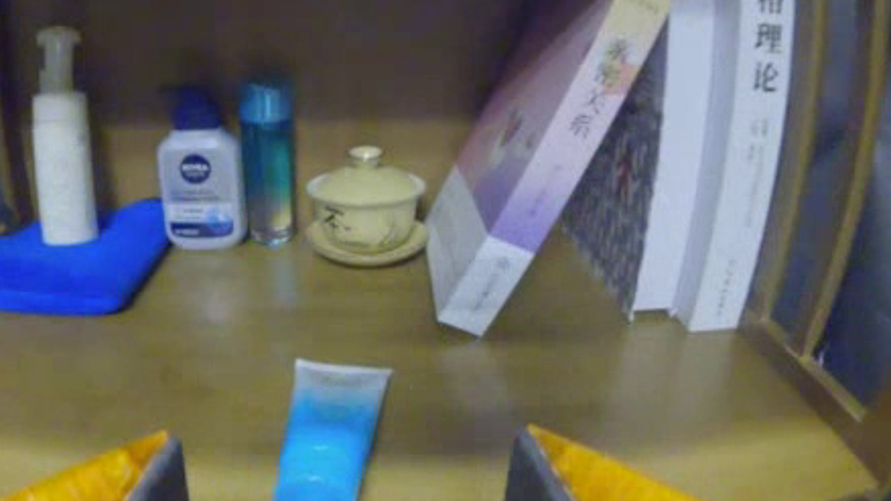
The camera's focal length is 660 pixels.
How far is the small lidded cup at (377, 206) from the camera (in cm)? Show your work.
Real span ~ 7.2 cm
Edge pixels: (311, 206), (419, 206)
Span in pixels = 419 - 311 = 108 px
Distance from the camera = focal length * real span / span in pixels = 660 * 7.2 / 108 = 44.0 cm
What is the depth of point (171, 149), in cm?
44.5
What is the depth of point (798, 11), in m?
0.274
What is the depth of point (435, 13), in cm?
45.9
